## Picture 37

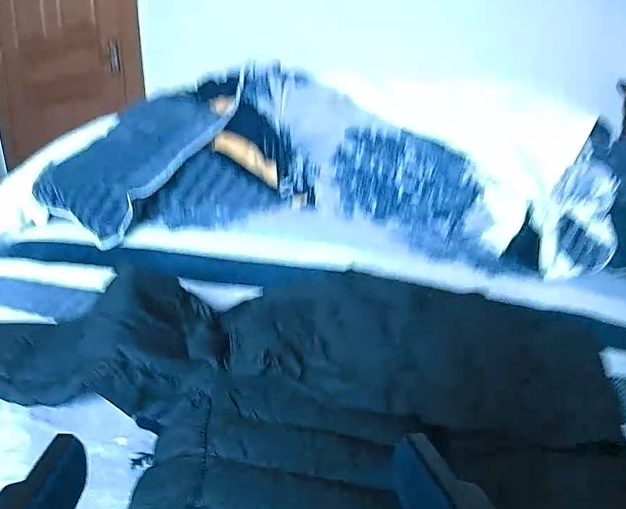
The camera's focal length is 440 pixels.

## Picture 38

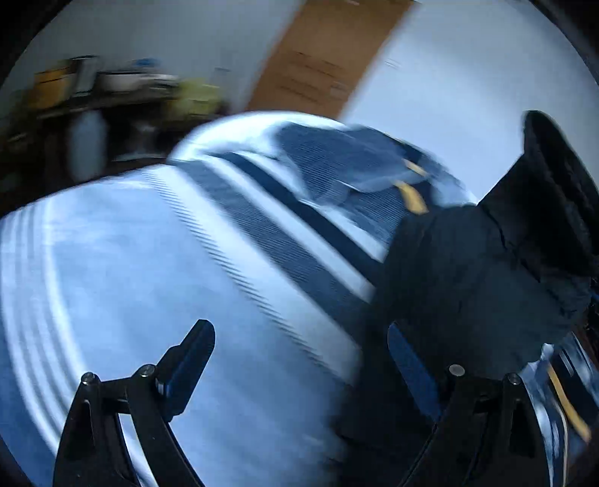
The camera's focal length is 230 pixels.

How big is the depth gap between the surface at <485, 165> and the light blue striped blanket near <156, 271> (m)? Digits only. 0.979
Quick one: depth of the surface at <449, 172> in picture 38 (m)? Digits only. 0.736
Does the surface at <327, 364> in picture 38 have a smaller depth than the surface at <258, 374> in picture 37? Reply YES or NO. YES.
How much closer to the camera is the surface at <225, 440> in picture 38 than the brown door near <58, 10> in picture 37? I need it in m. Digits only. 1.561
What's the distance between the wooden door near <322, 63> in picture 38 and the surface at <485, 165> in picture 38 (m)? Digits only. 1.513
